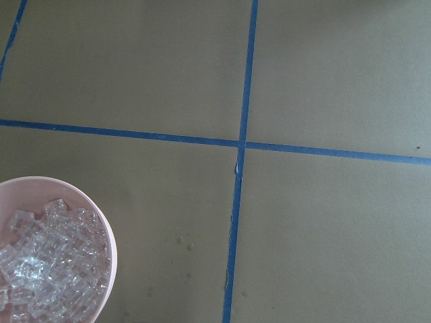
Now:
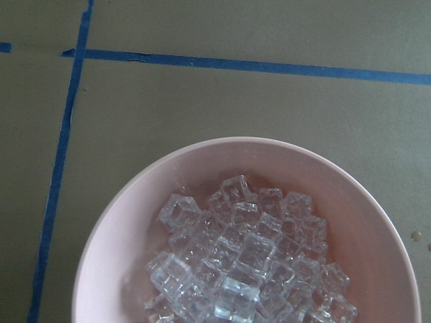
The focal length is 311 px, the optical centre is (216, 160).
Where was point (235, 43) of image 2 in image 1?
[83, 116]
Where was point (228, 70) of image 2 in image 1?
[76, 133]
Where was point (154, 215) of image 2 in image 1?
[5, 222]
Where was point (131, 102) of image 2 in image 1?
[13, 152]
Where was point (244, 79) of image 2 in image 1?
[85, 138]
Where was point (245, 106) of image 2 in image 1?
[84, 155]
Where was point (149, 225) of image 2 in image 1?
[2, 228]
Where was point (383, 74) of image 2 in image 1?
[173, 136]
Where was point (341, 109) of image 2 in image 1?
[143, 158]
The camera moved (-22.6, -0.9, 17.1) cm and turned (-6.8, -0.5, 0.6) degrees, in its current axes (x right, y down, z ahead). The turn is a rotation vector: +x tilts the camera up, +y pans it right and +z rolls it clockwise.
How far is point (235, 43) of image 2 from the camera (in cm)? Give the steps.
In image 1: (83, 116)
Lens distortion: small
Without the rotation = (83, 116) rotated by (6.8, 0.5, -0.6) degrees = (82, 79)
Disparity in x = 82 - 235 = -153 px
Pixels from centre = 82 - 216 = -134 px
Depth = (focal length * move right - pixels from centre * move ahead) / disparity = (311 * (-22.6) - (-134) * 17.1) / (-153) = (-7028.6 - (-2291.4)) / (-153) = -4737.2 / (-153) = 31.0 cm
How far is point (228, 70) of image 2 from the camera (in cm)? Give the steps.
In image 1: (76, 133)
Lens distortion: small
Without the rotation = (76, 133) rotated by (6.8, 0.5, -0.6) degrees = (76, 97)
Disparity in x = 76 - 228 = -152 px
Pixels from centre = 76 - 216 = -140 px
Depth = (focal length * move right - pixels from centre * move ahead) / disparity = (311 * (-22.6) - (-140) * 17.1) / (-152) = (-7028.6 - (-2394)) / (-152) = -4634.6 / (-152) = 30.5 cm
